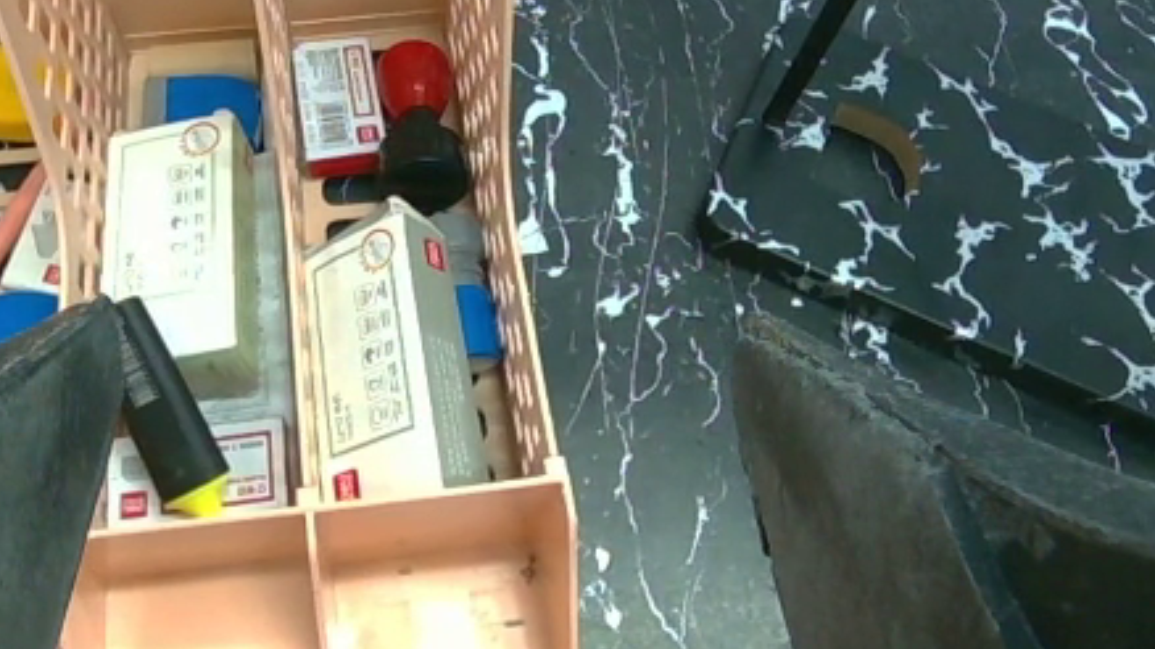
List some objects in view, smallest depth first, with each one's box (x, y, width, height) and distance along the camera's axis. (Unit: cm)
1. white cardboard box: [306, 201, 182, 300]; 37.1 cm
2. white cardboard box: [105, 417, 182, 111]; 39.1 cm
3. white cardboard box: [100, 111, 158, 287]; 40.9 cm
4. blue plastic cap: [456, 285, 48, 84]; 42.1 cm
5. white cardboard box: [0, 182, 61, 111]; 43.9 cm
6. red and white box: [293, 37, 92, 140]; 47.8 cm

